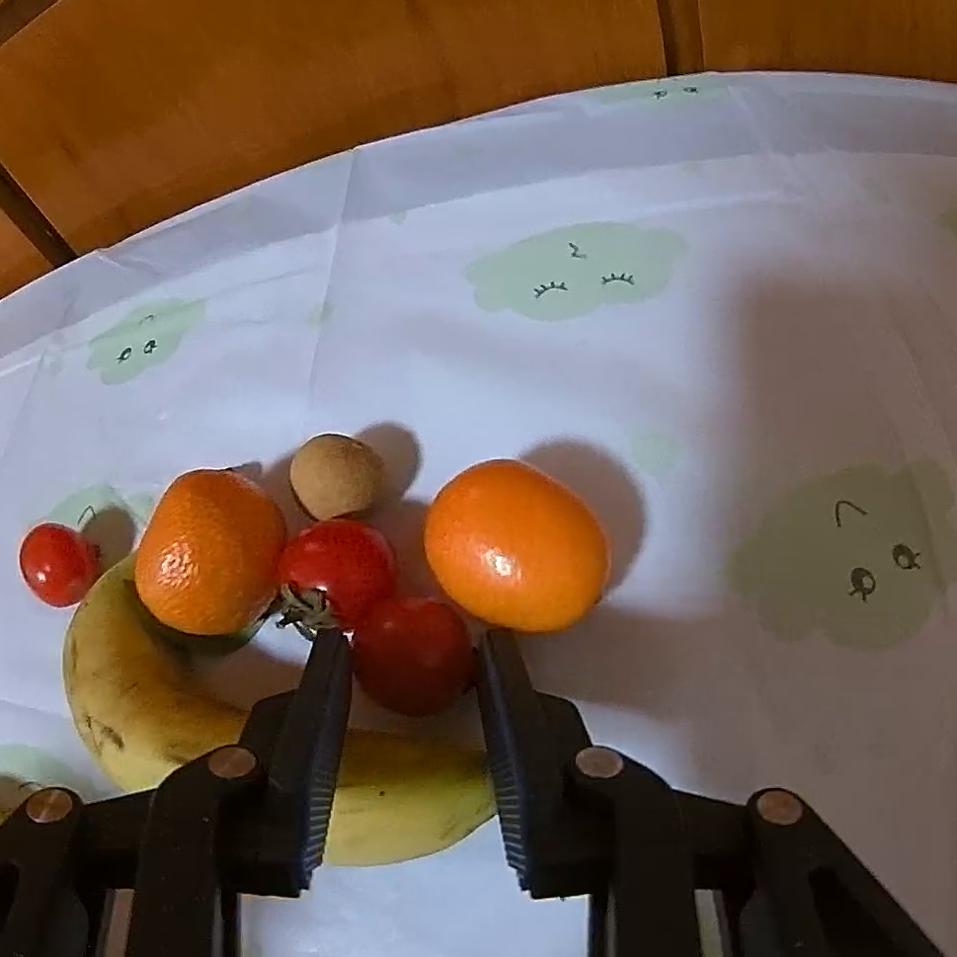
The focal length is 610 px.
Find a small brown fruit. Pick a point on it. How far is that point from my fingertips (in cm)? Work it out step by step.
Where the fingertips would meet: at (418, 652), depth ~ 12.9 cm
Small brown fruit: at (335, 475), depth ~ 14.9 cm
Ahead = object depth - fingertip depth = 14.9 - 12.9 = 2.0 cm
Right of the fingertips ~ -2.0 cm
Down from the fingertips ~ -3.9 cm
Total distance = sqrt(ahead**2 + right**2 + down**2) = sqrt(2.0**2 + (-2.0)**2 + (-3.9)**2) = 4.8 cm
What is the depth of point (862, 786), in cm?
8.9
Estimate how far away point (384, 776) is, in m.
0.103
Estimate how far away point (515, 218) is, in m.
0.201
